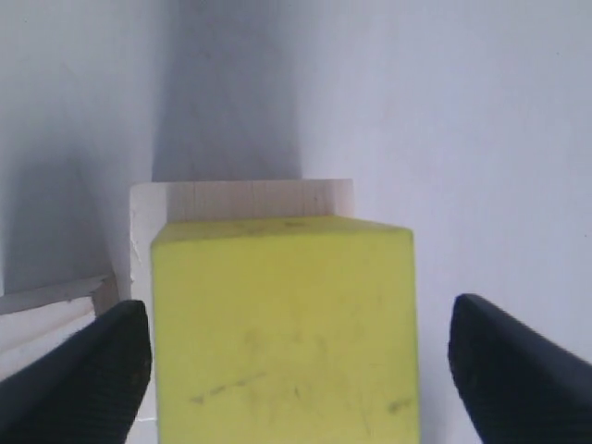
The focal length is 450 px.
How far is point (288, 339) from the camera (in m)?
0.101
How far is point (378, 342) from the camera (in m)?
0.104
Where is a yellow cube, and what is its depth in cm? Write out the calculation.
Pixel: (284, 316)
Endpoints: (156, 336), (415, 328)
Span in the image = sqrt((415 - 156)^2 + (336 - 328)^2) = 259 px
Actual span: about 5.8 cm
Depth = focal length * actual span / span in the image = 450 * 5.8 / 259 = 10.1 cm
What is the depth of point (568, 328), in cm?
28.3
